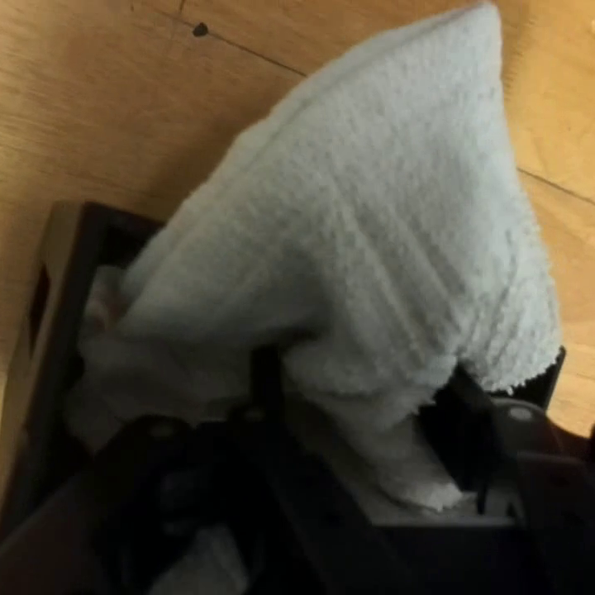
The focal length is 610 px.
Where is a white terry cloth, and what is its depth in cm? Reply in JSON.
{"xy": [348, 250], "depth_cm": 12.6}
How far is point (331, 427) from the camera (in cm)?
15.2
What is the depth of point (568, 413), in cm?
35.6
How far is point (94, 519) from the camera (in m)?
0.093
